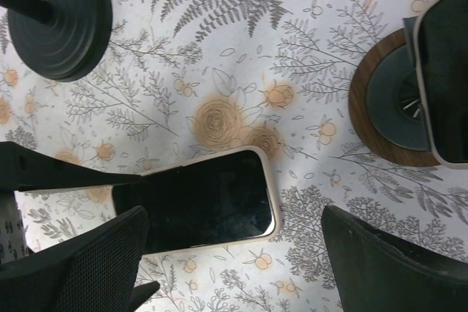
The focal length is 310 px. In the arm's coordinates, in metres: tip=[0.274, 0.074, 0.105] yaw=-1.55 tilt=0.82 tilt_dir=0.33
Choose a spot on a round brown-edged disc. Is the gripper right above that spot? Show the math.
Round brown-edged disc: at (403, 157)
Spot straight below the gripper: (278, 185)
Gap right in the image ~ 0.089 m
Gap up in the image ~ 0.023 m
Image right, in the arm's axes = (cos(yaw), sin(yaw)) = (cos(-1.55), sin(-1.55)) = (0.021, -1.000)
Image up, in the arm's axes = (-sin(yaw), cos(yaw)) = (1.000, 0.021)
Move = gap right * image right + gap up * image up = 0.089 * (0.021, -1.000) + 0.023 * (1.000, 0.021) = (0.025, -0.089) m
Goal = tip + move = (0.274, 0.074) + (0.025, -0.089) = (0.299, -0.015) m
Length of the move = sqrt(0.025**2 + (-0.089)**2) = 0.092 m
Lined up (within 0.02 m)? 0.092 >= 0.02, so no
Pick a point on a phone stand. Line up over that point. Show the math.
Phone stand: at (60, 28)
Spot straight below the gripper: (278, 185)
Gap right in the image ~ -0.192 m
Gap up in the image ~ 0.137 m
Image right, in the arm's axes = (cos(yaw), sin(yaw)) = (cos(-1.55), sin(-1.55)) = (0.021, -1.000)
Image up, in the arm's axes = (-sin(yaw), cos(yaw)) = (1.000, 0.021)
Move = gap right * image right + gap up * image up = -0.192 * (0.021, -1.000) + 0.137 * (1.000, 0.021) = (0.133, 0.195) m
Goal = tip + move = (0.274, 0.074) + (0.133, 0.195) = (0.407, 0.269) m
Length of the move = sqrt(0.133**2 + 0.195**2) = 0.236 m
Lined up before the move (within 0.02 m)? 0.236 >= 0.02, so no
